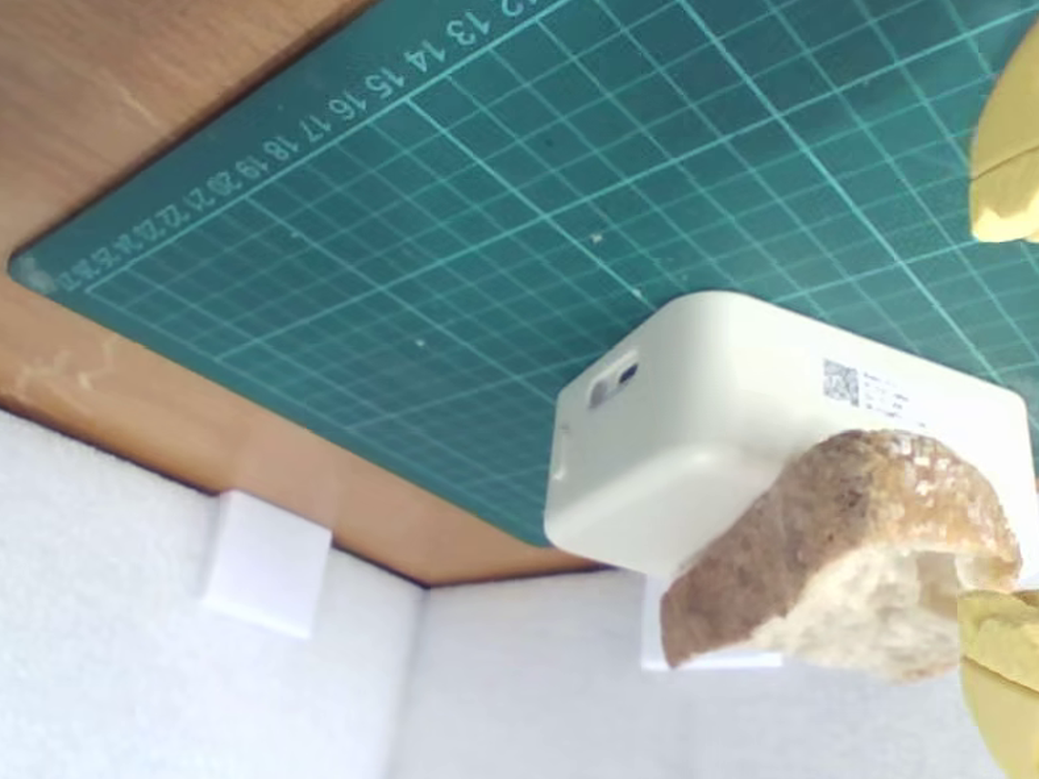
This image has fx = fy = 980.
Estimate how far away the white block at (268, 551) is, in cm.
56.5
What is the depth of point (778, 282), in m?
0.303
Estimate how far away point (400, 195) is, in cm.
29.5
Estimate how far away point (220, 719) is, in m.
0.546
